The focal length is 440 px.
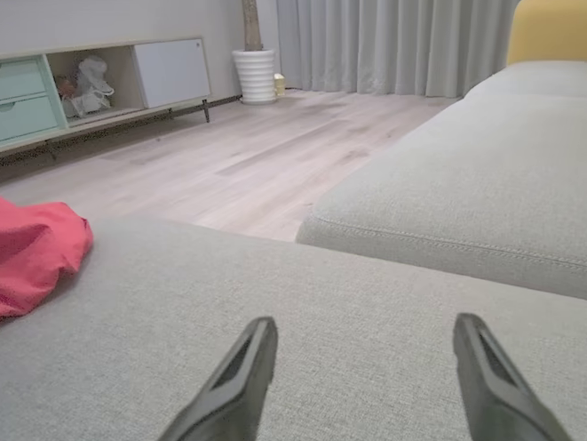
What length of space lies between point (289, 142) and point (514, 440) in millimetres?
2470

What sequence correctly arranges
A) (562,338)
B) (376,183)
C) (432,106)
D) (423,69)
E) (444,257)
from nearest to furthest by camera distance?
1. (562,338)
2. (444,257)
3. (376,183)
4. (432,106)
5. (423,69)

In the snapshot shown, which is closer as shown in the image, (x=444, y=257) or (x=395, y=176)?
(x=444, y=257)

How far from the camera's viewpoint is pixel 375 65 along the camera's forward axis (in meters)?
3.915

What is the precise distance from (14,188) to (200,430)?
7.675 feet

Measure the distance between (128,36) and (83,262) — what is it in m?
2.872

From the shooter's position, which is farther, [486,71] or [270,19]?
[270,19]

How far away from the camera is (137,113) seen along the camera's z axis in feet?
8.704

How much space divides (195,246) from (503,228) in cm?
37.6

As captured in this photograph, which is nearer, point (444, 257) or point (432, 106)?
point (444, 257)

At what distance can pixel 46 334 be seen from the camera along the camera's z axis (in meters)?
0.357

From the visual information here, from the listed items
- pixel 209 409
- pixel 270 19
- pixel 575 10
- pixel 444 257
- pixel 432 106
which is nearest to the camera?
pixel 209 409

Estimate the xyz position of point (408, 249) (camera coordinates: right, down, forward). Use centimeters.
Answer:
(15.1, 3.7, 56.8)

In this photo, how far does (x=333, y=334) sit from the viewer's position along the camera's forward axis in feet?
1.019

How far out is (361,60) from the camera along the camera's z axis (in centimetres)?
396.2

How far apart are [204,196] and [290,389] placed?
1.598 meters

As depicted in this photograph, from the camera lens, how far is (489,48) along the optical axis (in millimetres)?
3393

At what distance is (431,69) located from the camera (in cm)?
367.2

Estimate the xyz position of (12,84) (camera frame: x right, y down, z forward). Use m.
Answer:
(-1.176, -0.563, 2.112)

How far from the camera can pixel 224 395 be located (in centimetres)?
8.1

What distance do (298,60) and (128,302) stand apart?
4180 millimetres

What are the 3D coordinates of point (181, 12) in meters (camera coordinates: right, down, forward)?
(-0.732, -1.374, 3.311)

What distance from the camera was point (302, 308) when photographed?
34.9 cm
